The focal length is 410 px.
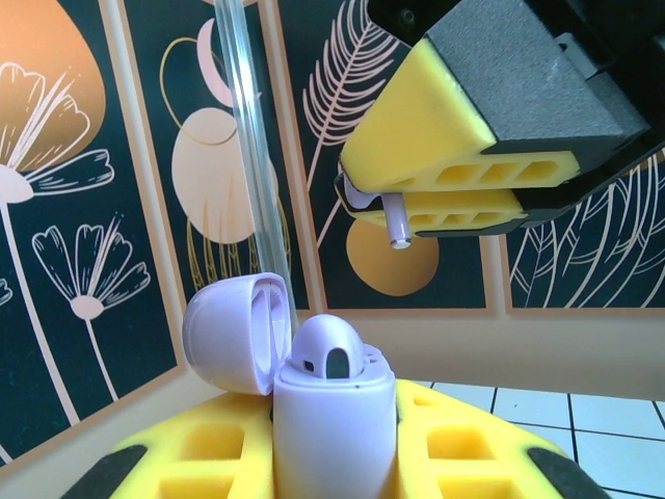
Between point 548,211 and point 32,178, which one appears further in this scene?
point 32,178

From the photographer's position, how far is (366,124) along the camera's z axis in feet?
0.379

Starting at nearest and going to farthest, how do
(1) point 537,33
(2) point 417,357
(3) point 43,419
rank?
(1) point 537,33 → (3) point 43,419 → (2) point 417,357

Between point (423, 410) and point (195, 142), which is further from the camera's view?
point (195, 142)

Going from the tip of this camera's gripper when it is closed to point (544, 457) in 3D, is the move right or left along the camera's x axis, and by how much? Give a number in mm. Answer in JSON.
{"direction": "right", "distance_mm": 30}

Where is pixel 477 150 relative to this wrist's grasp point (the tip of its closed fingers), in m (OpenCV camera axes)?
(0.035, -0.059, 0.007)

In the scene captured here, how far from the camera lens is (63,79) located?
51.8 cm

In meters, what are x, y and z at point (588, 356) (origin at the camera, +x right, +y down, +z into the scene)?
(0.404, 0.163, 0.638)

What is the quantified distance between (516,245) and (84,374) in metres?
0.649

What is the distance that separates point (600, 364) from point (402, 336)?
31.8cm

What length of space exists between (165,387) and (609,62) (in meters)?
0.655

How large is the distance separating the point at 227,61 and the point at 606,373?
0.855 metres

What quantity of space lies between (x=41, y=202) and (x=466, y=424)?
1.839 ft

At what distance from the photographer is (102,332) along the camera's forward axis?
54.0cm

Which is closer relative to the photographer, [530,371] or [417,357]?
[530,371]

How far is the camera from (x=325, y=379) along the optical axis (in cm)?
6.5

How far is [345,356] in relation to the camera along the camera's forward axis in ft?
0.213

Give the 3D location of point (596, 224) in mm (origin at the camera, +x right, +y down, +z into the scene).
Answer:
(394, -41, 602)

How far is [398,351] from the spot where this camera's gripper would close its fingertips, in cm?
72.0

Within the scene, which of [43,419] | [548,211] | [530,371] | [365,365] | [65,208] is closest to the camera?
[365,365]

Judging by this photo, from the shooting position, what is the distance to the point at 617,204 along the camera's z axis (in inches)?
23.07

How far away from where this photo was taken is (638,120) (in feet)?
0.357

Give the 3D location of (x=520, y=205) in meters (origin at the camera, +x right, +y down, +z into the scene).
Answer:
(0.066, -0.016, 0.141)

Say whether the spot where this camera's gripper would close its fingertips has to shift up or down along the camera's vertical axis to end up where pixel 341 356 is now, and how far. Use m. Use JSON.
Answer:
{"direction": "up", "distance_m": 0.018}

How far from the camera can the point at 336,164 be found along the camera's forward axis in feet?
2.529

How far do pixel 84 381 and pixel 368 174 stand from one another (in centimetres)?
54.4

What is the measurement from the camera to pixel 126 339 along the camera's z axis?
569 mm
